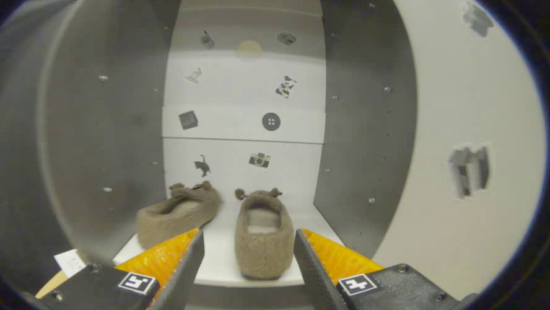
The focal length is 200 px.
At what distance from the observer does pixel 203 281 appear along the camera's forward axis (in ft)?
0.659

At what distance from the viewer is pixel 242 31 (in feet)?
1.217

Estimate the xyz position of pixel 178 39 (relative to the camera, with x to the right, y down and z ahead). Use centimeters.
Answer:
(-20.8, -30.7, 35.3)

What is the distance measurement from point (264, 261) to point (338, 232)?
17.8cm

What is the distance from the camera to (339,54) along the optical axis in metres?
0.335

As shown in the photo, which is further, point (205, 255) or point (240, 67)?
point (240, 67)

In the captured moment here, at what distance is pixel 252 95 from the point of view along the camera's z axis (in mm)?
406

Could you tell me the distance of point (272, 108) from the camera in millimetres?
417

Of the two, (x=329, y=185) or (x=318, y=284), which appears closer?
(x=318, y=284)

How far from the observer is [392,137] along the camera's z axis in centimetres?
21.0

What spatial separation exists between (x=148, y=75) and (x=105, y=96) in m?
0.134

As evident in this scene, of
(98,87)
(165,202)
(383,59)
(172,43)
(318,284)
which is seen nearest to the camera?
(318,284)

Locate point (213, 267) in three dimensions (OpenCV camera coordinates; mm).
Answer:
(-80, 181, 233)

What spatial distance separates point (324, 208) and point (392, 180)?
0.224m

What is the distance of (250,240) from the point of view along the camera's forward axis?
0.206 meters

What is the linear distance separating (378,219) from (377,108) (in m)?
0.161

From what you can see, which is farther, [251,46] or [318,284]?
[251,46]

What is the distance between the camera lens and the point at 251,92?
0.405 metres

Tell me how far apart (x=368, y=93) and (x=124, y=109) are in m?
0.358

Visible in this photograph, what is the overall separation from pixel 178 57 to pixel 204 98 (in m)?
0.131

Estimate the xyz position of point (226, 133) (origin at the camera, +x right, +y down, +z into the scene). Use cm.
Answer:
(-10.1, -5.2, 41.6)

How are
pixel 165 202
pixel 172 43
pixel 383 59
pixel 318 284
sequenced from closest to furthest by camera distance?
pixel 318 284, pixel 383 59, pixel 165 202, pixel 172 43

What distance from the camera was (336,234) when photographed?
1.100ft
